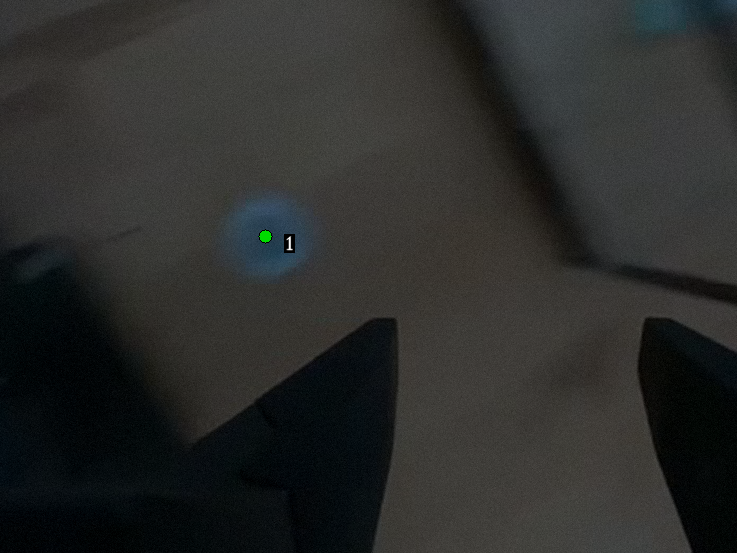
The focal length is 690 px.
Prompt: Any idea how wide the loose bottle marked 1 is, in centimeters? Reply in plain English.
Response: Width-wise, the loose bottle marked 1 comes in at 4.4cm.

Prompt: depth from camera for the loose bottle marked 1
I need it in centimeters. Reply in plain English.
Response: The scene depth at the loose bottle marked 1 is 32.5cm.

